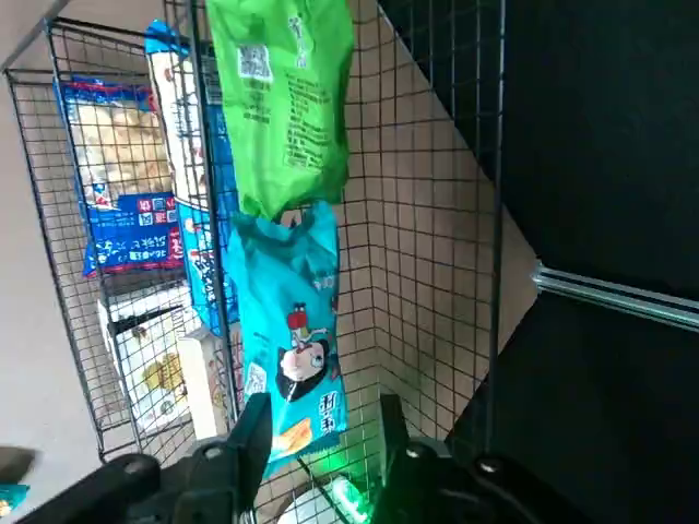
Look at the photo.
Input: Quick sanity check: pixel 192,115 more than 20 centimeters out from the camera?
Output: yes
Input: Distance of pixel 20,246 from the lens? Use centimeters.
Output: 43.7 centimeters
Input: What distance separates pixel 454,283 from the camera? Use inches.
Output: 31.2 inches
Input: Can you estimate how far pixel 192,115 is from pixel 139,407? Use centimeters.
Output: 33.9 centimeters
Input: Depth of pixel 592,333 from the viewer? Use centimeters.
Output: 80.0 centimeters
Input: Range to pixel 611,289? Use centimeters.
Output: 80.0 centimeters
